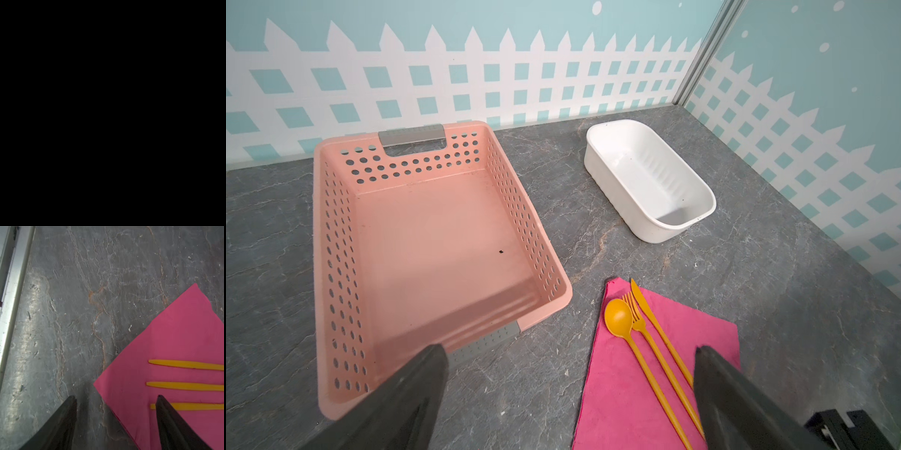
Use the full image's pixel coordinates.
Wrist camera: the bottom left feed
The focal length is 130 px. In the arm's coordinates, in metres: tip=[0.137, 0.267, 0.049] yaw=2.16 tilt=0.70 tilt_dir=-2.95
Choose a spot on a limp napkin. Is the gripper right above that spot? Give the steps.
Limp napkin: pixel (182, 334)
Where the gripper would land: (102, 391)
Offset right in the picture: about 0.110 m
Offset up in the picture: about 0.060 m
Picture right, in the arm's axes = (cos(yaw), sin(yaw)) = (cos(2.16), sin(2.16)) = (-0.556, 0.831)
Picture up, in the arm's axes = (-sin(yaw), cos(yaw)) = (-0.831, -0.556)
Move = offset right * picture right + offset up * picture up = 0.110 * (-0.556, 0.831) + 0.060 * (-0.831, -0.556) = (-0.111, 0.058) m
New position = tip + move = (0.137, 0.267) + (-0.111, 0.058) = (0.026, 0.325) m
Length of the move = sqrt((-0.111)^2 + 0.058^2) = 0.125 m
Lined up (within 0.02 m)? 0.125 >= 0.02, so no
